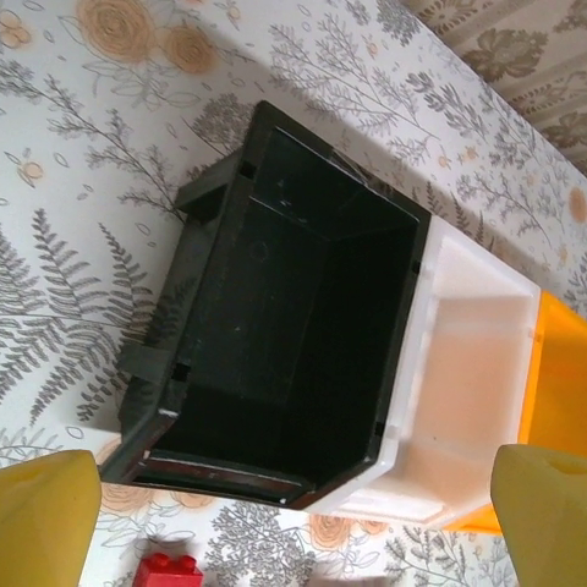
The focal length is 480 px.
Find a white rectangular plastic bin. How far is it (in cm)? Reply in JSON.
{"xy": [462, 367], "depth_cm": 35.4}
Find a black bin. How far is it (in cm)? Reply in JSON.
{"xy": [262, 369], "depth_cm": 29.2}
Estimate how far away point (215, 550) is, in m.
0.274
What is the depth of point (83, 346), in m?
0.239
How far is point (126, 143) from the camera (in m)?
0.255
